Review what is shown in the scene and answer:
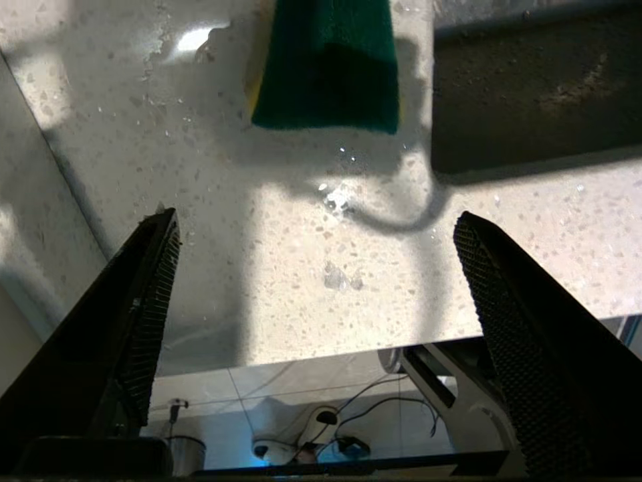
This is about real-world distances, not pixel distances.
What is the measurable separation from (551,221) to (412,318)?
86mm

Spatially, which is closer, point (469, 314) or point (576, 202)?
point (576, 202)

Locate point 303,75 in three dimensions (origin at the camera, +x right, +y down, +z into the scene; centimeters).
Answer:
(-0.7, -5.9, 15.7)

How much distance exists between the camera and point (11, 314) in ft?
0.526

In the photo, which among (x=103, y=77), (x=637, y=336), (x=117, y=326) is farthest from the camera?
(x=637, y=336)

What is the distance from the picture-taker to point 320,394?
1661 mm

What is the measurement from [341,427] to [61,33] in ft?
6.016

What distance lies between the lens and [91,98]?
170 millimetres

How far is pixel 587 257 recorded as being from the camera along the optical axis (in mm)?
237

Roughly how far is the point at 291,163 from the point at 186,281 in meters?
0.086

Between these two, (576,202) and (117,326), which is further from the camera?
(576,202)

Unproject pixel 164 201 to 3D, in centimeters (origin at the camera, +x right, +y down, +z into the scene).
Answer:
(-7.5, -1.9, 20.1)

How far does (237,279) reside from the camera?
22.6cm

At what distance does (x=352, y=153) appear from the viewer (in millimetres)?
197

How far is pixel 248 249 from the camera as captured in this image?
0.217 metres

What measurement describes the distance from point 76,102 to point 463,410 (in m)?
0.524

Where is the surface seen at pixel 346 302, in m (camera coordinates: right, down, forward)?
(0.013, 0.033, 0.240)

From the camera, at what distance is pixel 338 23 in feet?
0.486

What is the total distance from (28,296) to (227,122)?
4.28 inches

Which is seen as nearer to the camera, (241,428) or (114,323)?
(114,323)

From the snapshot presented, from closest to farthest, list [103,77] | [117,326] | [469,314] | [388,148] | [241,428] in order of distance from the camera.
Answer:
[117,326] → [103,77] → [388,148] → [469,314] → [241,428]

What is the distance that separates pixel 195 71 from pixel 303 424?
1.764m

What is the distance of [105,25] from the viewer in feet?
0.514
